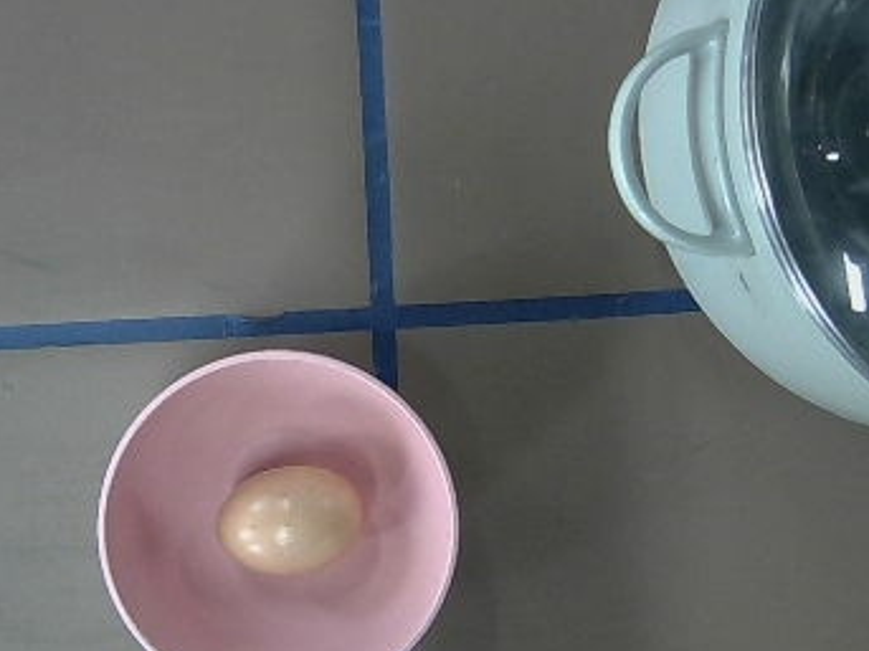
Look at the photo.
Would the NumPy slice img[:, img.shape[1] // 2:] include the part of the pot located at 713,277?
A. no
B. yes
B

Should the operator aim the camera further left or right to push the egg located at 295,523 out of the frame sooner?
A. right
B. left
A

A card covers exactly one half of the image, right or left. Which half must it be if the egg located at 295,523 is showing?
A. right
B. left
A

